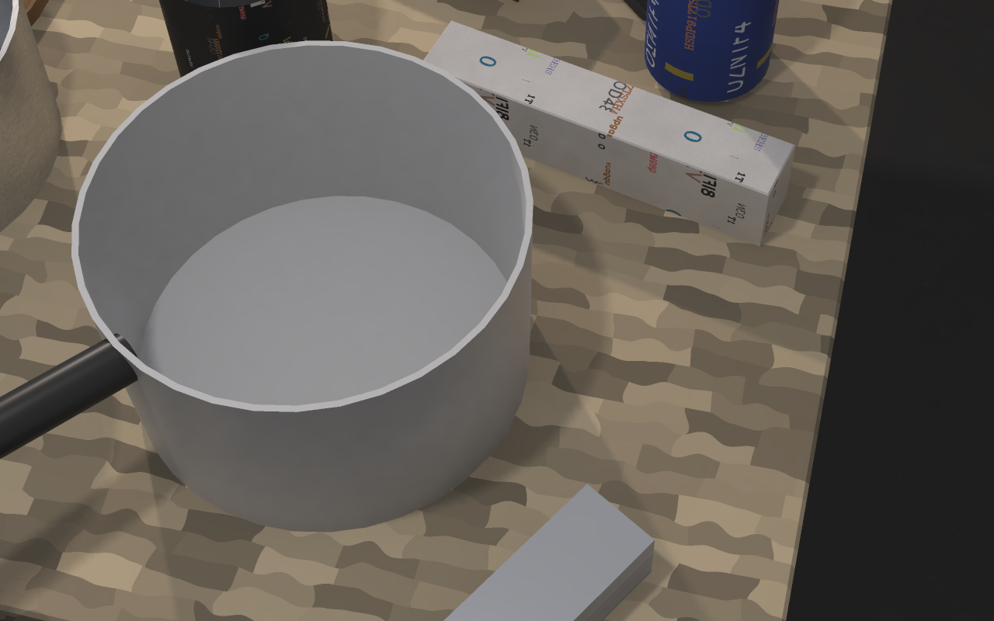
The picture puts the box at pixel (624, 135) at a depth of 0.834 meters.
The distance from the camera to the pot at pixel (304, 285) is 0.837 meters.
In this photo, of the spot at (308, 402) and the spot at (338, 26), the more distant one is the spot at (338, 26).
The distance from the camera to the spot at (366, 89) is 0.798 meters.
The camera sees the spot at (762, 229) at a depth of 0.834 meters.
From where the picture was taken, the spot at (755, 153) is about 0.825 meters away.
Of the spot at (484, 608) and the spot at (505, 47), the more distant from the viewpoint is the spot at (505, 47).
